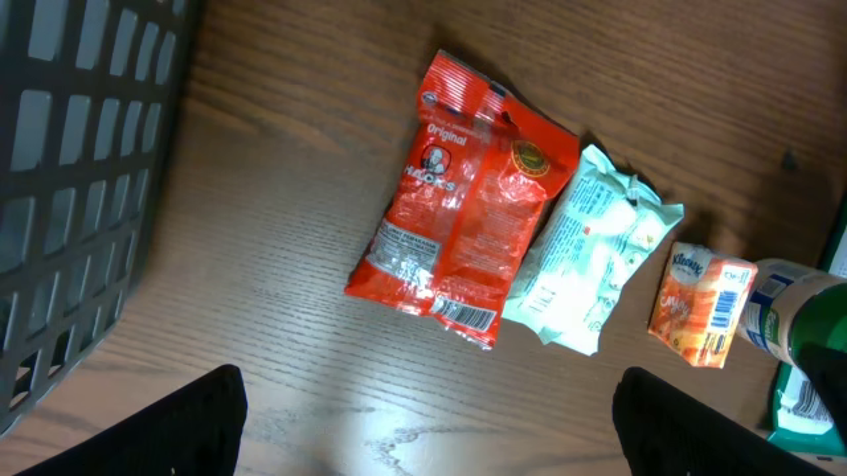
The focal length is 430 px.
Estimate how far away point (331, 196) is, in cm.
29.1
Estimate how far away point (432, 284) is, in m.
0.275
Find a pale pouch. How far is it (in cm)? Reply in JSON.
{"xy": [610, 224], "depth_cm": 28.3}
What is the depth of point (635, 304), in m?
0.328
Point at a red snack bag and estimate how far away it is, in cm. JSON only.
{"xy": [492, 160], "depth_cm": 26.0}
